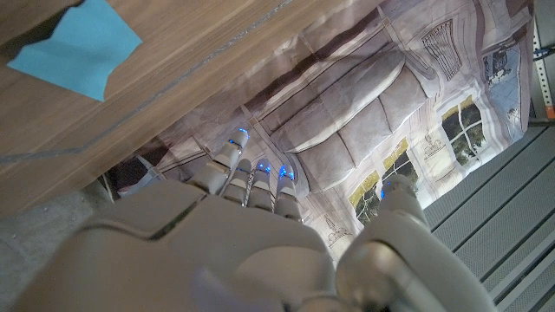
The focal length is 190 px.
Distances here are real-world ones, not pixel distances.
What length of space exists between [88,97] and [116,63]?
67 millimetres

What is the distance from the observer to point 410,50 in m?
0.690

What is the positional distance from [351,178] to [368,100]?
24.6 cm

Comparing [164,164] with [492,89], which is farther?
[492,89]

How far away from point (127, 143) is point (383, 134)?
773mm

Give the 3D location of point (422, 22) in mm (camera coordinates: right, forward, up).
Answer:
(516, 700, 470)

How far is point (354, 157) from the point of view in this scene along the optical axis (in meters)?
0.653

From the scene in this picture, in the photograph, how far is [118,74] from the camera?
227 mm

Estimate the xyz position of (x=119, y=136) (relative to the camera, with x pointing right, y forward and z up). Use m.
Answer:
(-0.334, 0.398, 0.050)

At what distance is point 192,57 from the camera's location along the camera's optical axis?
307 millimetres

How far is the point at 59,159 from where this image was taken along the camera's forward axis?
0.318 m

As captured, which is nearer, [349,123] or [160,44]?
[160,44]

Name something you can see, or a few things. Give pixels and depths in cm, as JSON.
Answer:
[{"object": "blue sticky note", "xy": [76, 46], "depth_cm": 15.2}]

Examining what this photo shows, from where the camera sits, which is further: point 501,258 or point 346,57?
point 501,258

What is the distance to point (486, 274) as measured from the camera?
142.5 centimetres

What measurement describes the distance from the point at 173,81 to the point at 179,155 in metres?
0.317

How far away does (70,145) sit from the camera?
0.301m

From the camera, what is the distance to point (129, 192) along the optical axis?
0.564 m
